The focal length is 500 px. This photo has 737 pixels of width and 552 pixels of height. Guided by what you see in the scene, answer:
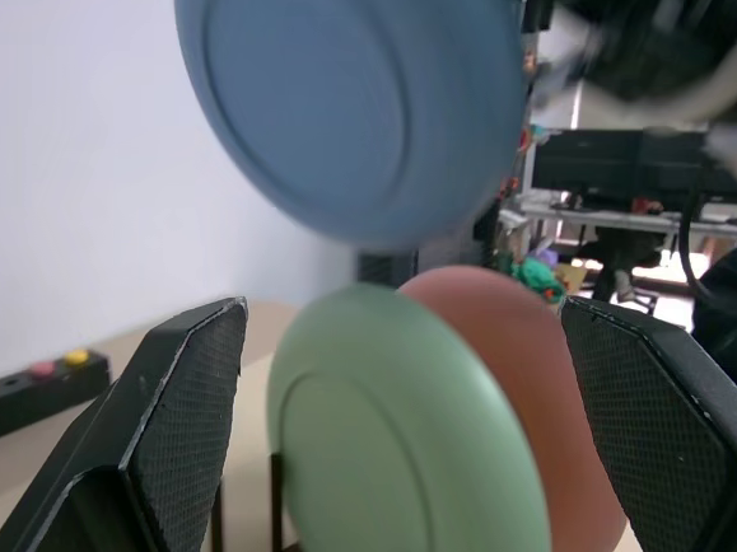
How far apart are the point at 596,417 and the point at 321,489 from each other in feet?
0.723

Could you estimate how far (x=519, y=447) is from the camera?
0.201 m

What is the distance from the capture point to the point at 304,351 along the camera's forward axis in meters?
0.268

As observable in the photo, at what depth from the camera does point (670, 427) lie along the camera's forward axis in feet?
0.224

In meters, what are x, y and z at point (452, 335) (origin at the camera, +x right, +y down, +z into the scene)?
(0.037, 0.026, 0.223)

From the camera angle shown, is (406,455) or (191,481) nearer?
(191,481)

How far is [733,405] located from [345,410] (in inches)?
7.88

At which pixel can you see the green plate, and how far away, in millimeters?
(404, 440), 218 millimeters

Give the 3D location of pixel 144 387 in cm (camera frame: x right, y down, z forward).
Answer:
(-2.9, 1.5, 6.5)

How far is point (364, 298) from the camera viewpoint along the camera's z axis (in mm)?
238

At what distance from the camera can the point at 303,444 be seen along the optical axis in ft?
0.939

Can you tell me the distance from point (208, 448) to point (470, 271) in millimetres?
234

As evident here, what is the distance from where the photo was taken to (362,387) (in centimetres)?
23.5

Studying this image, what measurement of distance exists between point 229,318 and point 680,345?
0.074 metres

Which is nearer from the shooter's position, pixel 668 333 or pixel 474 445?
pixel 668 333

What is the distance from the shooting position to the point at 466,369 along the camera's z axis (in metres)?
0.213

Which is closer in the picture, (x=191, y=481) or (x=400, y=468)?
(x=191, y=481)

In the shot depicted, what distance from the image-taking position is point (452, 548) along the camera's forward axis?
0.206 m

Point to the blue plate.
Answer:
[350, 96]
